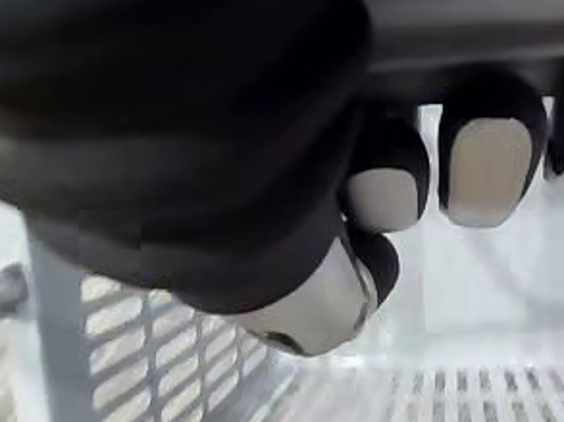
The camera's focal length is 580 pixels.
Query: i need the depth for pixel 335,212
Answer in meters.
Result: 0.084 m
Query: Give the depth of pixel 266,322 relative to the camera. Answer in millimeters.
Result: 95 mm
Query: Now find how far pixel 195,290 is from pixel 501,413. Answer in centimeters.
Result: 25.3 cm
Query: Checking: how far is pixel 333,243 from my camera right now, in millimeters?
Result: 88 mm
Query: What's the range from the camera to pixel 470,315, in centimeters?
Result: 35.5 cm
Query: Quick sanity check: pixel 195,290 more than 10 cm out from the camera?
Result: no
